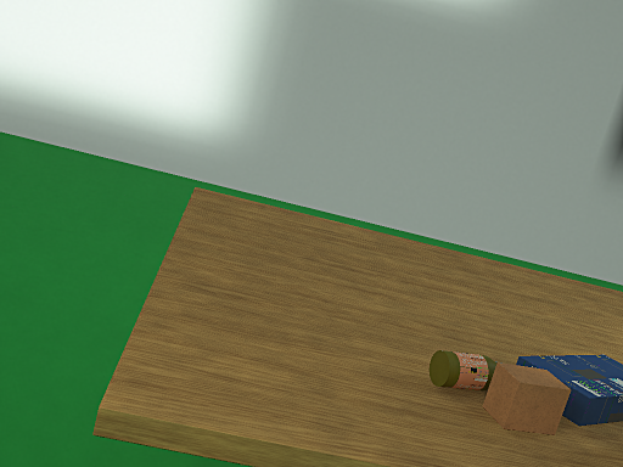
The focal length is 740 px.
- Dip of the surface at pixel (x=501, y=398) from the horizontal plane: 90°
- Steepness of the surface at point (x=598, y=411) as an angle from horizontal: 90°
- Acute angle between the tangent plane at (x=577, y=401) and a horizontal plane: 90°
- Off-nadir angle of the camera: 78°
